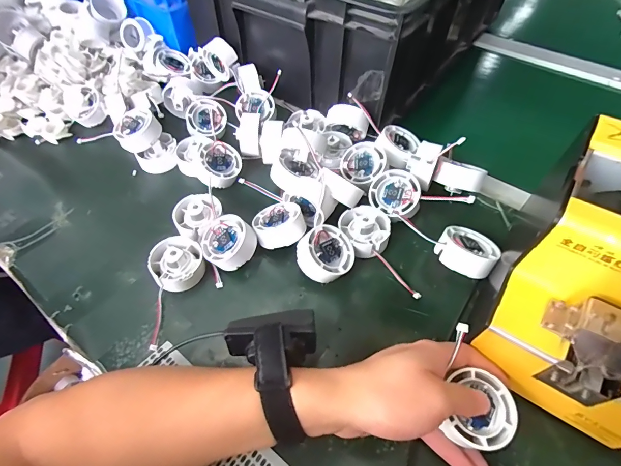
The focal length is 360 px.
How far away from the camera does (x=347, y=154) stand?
44.8cm

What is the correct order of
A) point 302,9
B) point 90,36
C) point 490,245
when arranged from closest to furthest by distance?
point 490,245 → point 302,9 → point 90,36

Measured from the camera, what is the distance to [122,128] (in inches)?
17.41

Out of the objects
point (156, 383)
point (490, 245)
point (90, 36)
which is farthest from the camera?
point (90, 36)

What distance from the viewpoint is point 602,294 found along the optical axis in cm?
27.2

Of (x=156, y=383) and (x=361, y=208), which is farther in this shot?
(x=361, y=208)

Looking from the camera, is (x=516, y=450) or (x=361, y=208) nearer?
(x=516, y=450)

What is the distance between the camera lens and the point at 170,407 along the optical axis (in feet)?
0.80

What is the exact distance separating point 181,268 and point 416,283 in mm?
239

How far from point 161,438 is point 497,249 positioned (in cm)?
33.5

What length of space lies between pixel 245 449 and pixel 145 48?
23.46 inches

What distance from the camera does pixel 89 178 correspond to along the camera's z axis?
1.528 ft

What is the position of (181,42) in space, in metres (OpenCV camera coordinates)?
(-0.206, -0.302, 0.563)

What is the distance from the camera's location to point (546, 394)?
300 mm

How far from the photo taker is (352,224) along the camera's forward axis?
40.5 centimetres

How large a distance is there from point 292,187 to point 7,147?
1.489 feet

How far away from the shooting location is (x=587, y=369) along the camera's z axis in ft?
0.86

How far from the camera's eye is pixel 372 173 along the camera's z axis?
17.00 inches

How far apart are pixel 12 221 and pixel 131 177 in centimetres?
14.9

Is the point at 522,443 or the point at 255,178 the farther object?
the point at 255,178

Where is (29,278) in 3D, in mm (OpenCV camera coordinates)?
(-304, 49, 368)

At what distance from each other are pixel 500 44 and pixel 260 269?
59.3 centimetres

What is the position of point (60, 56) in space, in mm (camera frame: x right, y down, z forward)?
(-386, -274, 531)
